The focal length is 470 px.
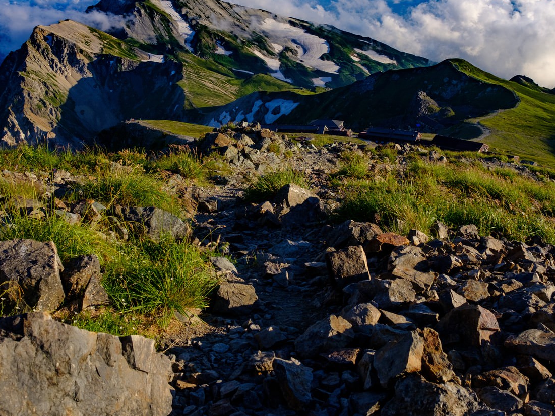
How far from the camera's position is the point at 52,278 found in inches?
219

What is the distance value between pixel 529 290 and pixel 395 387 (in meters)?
3.35

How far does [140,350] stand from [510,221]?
9299 mm

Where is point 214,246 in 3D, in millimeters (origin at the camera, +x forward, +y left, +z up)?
(9067, 1188, -724)

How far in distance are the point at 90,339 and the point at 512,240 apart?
870cm

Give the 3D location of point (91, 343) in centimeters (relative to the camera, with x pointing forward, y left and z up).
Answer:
(404, 153, -112)

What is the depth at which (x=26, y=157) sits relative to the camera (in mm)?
14179

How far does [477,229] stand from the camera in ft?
32.6

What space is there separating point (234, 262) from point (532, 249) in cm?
576

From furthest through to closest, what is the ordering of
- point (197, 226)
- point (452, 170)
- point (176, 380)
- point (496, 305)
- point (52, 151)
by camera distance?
point (452, 170) > point (52, 151) > point (197, 226) > point (496, 305) > point (176, 380)

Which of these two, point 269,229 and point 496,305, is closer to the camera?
point 496,305

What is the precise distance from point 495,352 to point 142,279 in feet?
14.5

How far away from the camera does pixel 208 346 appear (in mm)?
5905

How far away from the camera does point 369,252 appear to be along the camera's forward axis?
8.45 m

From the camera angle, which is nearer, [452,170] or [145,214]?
[145,214]

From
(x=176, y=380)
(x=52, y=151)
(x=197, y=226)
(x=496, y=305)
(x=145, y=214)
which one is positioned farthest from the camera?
(x=52, y=151)

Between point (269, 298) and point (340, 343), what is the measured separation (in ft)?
7.52

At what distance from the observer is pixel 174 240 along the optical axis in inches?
315

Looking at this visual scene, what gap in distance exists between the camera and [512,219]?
36.7ft

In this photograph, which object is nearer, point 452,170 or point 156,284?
point 156,284

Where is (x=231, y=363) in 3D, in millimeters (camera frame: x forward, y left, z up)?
(5554, 528, -1786)

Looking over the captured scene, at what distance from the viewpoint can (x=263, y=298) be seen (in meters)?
7.54

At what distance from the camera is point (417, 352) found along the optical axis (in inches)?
178
